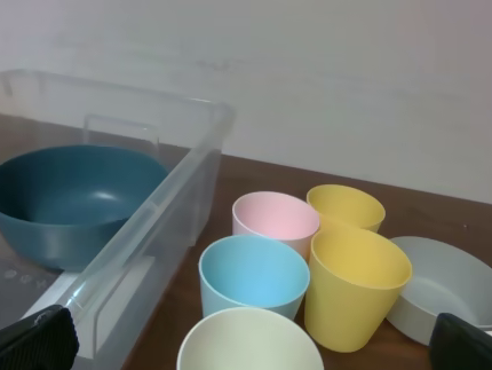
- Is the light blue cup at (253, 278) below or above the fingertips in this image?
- above
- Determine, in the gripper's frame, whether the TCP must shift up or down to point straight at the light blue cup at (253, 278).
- down
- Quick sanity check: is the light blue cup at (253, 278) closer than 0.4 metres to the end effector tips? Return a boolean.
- true
